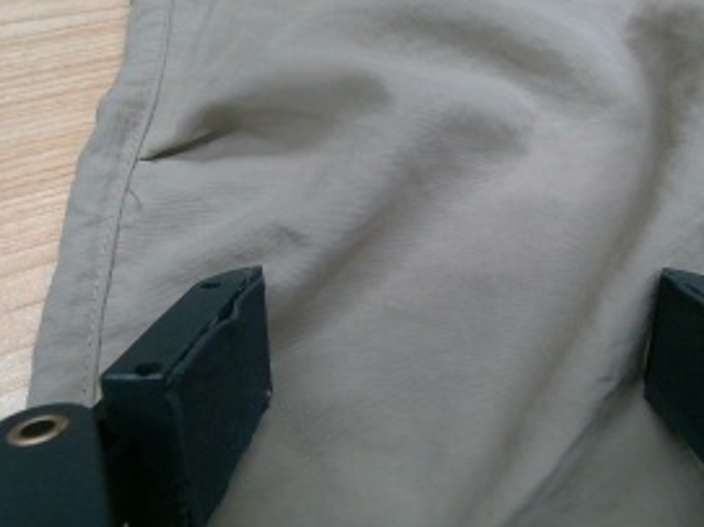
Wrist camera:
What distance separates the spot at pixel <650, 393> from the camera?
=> About 9.3 centimetres from the camera.
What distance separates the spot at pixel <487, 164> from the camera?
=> About 12.0 centimetres from the camera.
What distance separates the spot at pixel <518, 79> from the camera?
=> About 13.6 centimetres from the camera.
